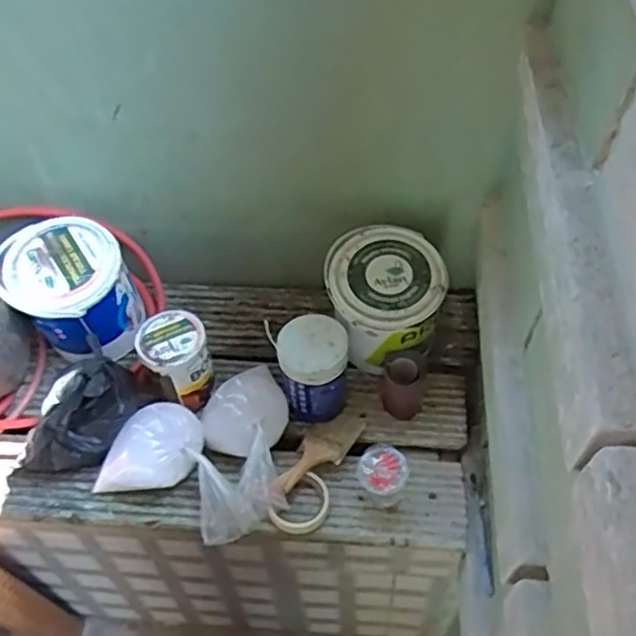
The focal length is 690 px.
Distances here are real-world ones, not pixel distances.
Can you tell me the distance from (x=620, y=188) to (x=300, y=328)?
57.4 cm

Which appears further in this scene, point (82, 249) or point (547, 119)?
point (82, 249)

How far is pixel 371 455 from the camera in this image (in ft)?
3.357

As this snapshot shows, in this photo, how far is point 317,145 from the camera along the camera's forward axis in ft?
3.685

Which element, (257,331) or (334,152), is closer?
(334,152)

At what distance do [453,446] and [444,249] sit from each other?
34.0 cm

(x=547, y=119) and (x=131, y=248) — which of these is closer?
(x=547, y=119)

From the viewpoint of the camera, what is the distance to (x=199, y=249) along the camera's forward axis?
49.80 inches

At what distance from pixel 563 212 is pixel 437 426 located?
1.849ft

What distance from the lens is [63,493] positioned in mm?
1077

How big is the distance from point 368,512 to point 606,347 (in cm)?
59.5

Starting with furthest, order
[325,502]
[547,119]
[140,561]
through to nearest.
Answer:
[140,561] → [325,502] → [547,119]

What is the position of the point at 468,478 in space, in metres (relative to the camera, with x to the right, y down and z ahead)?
(0.242, 0.259, 1.100)

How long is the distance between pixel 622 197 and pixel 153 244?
84.0 cm

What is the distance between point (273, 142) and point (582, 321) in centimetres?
70.5

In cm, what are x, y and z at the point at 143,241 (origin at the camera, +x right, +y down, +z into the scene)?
(-30.9, -13.6, 122.6)

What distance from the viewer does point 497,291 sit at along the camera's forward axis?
98.3 centimetres

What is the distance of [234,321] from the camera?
4.273ft

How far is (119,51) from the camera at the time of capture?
111.6cm

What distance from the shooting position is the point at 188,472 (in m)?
1.059

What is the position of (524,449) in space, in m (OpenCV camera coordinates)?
(0.253, 0.161, 0.834)

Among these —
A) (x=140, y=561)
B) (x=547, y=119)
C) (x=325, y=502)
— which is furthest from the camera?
(x=140, y=561)

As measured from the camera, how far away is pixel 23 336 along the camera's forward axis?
1.123 m
